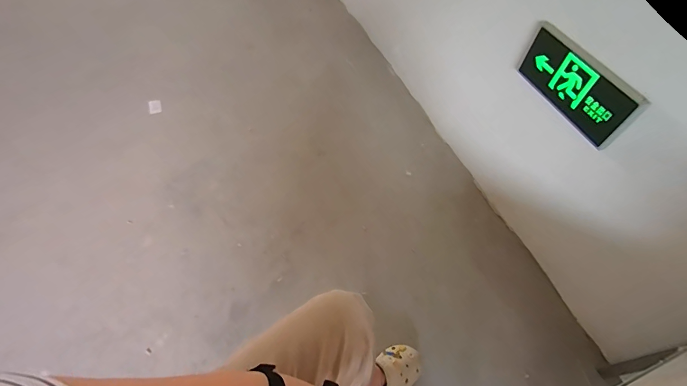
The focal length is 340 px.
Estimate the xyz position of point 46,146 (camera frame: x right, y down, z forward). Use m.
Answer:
(-1.246, -0.196, 1.427)

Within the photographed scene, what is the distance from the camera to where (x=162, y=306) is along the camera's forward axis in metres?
0.98

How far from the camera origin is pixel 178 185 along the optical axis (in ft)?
4.29

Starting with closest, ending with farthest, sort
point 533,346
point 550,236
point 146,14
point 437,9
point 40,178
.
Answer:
point 533,346
point 550,236
point 40,178
point 437,9
point 146,14

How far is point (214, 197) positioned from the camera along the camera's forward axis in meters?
1.27

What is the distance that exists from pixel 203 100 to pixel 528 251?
5.057 ft

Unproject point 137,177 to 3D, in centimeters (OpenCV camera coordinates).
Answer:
(-85.0, -6.5, 140.3)

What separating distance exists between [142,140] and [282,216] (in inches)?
30.68

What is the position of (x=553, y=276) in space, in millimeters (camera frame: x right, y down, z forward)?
(687, 273, 1111)

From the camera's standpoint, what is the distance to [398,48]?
5.740ft

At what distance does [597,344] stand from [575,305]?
0.390 ft

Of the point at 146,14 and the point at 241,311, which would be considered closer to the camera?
the point at 241,311

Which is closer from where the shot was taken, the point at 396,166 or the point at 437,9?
the point at 396,166

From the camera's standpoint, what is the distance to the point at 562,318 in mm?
1030

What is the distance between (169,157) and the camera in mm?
1473

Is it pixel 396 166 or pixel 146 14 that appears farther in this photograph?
pixel 146 14

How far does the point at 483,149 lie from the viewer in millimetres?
1407

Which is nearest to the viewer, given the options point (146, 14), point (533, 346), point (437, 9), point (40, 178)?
point (533, 346)

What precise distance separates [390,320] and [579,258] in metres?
0.63

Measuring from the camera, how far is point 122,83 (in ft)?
5.41

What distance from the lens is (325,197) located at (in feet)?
4.29

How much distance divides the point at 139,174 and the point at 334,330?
4.138ft

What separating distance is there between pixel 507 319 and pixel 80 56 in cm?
220.4
